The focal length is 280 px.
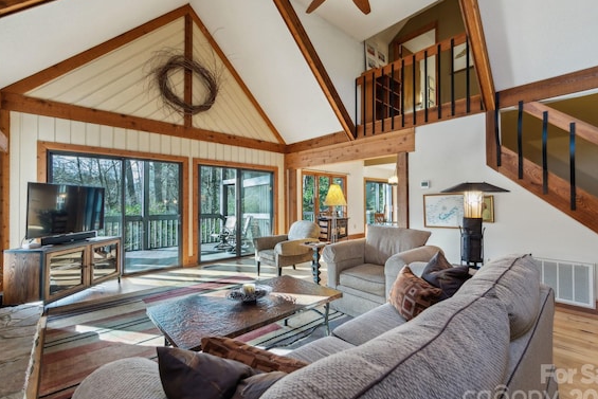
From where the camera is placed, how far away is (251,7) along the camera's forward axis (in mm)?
4764

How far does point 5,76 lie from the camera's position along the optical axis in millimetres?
3753

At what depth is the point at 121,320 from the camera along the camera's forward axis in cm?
305

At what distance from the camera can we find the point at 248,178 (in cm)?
644

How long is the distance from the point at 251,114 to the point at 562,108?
568cm

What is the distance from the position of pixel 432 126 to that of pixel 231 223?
4329 millimetres

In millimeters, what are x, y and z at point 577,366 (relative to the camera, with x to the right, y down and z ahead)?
(2105, 1263, 2034)

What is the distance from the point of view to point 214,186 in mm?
5922

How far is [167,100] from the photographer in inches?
206

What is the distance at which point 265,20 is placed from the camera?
479 cm

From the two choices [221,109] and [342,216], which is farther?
[342,216]

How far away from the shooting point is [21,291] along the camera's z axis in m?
3.33

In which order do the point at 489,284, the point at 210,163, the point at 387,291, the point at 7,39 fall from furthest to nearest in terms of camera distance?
the point at 210,163 → the point at 7,39 → the point at 387,291 → the point at 489,284

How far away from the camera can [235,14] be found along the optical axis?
16.5 feet

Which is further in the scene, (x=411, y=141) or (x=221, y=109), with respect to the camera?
(x=221, y=109)

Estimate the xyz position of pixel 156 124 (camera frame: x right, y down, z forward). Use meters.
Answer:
(-2.51, -1.33, 5.11)

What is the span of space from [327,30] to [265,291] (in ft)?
14.4

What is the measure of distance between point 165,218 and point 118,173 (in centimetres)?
107

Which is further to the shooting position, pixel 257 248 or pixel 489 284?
pixel 257 248

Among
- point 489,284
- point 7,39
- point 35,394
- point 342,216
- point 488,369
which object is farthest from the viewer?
point 342,216

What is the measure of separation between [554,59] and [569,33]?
0.30 m

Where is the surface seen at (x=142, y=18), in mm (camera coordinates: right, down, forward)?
(-2535, -2945, 4730)

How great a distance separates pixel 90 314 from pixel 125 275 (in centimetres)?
162
